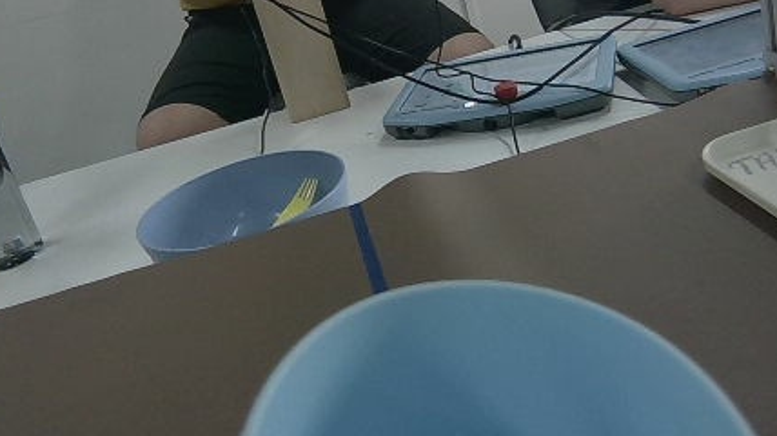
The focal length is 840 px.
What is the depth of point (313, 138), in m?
1.177
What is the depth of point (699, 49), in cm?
105.4
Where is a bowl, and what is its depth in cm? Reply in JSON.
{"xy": [233, 202], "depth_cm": 84.7}
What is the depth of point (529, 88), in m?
1.050
